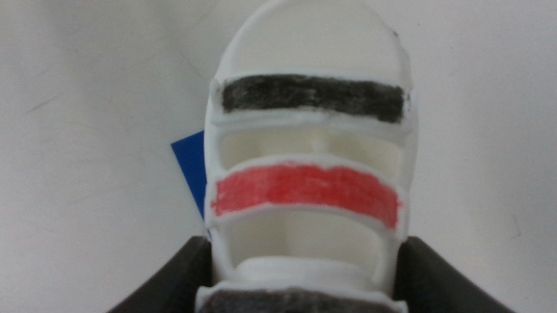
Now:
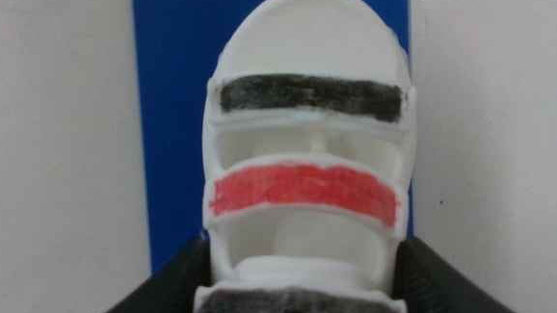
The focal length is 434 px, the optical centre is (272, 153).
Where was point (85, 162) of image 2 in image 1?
hidden
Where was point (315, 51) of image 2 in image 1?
moved
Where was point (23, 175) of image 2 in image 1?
hidden
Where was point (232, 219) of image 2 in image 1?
moved
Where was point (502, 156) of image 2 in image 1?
[429, 175]
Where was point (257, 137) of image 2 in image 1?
moved
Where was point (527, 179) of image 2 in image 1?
[450, 183]
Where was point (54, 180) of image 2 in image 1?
hidden
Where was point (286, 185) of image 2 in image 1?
moved
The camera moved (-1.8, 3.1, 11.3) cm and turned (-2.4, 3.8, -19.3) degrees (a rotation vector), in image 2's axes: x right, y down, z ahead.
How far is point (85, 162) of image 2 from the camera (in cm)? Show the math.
Match in image 1: hidden, so can't triangulate
Depth by eye ≈ 16.2 cm
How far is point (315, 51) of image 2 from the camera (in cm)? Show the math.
Match in image 1: it moved, so can't triangulate
Depth by eye ≈ 9.3 cm
